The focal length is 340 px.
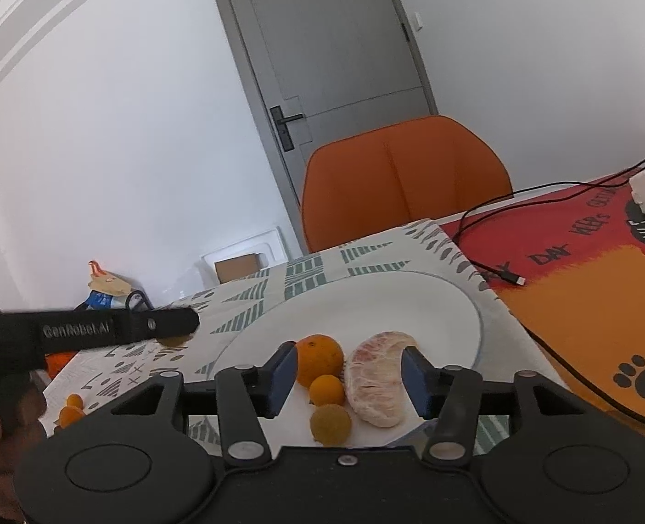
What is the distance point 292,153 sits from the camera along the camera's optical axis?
5.418 ft

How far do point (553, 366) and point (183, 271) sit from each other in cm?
193.4

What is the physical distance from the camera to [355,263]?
1.477ft

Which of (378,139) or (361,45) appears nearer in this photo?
(378,139)

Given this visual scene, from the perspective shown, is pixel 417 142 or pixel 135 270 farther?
pixel 135 270

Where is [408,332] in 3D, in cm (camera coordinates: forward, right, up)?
(26.3, 6.8, -5.6)

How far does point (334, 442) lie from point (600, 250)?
33.0 centimetres

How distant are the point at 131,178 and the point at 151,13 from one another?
963 mm

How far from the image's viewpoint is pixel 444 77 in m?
1.32

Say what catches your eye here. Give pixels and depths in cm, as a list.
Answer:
- peeled pomelo segment (377, 387): 21.0 cm
- plate (384, 298): 29.8 cm
- small orange fruit (327, 389): 21.6 cm
- yellow-brown fruit (330, 424): 18.7 cm

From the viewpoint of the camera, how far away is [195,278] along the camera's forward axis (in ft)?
5.54

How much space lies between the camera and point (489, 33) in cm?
82.6

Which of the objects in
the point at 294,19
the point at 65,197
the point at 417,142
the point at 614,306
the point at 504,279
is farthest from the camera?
the point at 65,197

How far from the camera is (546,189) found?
0.51 meters

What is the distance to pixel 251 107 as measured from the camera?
5.148 feet

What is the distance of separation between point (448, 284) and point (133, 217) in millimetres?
1937

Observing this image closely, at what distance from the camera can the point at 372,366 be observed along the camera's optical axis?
22.8 centimetres

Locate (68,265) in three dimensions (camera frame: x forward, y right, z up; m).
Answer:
(1.831, -1.710, -0.014)
